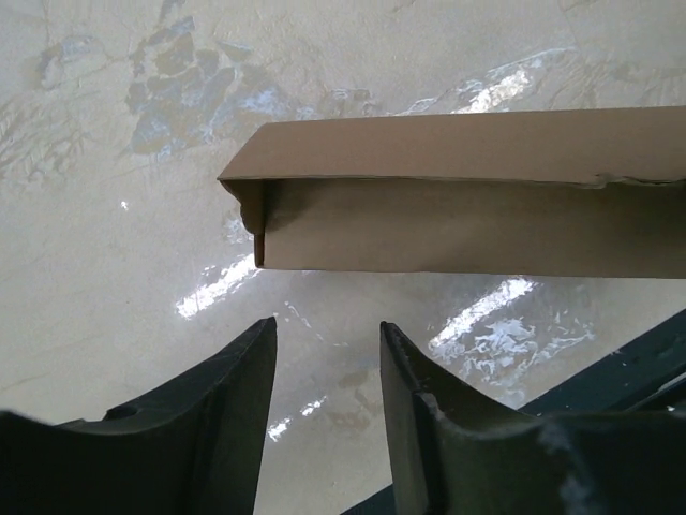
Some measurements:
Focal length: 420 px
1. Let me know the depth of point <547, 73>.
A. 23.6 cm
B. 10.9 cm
A.
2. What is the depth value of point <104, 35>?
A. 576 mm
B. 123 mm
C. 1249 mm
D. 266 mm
D.
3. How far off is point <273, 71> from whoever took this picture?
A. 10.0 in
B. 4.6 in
A.
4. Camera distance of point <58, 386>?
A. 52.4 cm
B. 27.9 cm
B.
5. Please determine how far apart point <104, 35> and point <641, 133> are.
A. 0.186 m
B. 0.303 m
B.
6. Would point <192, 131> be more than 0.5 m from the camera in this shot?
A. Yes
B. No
B.
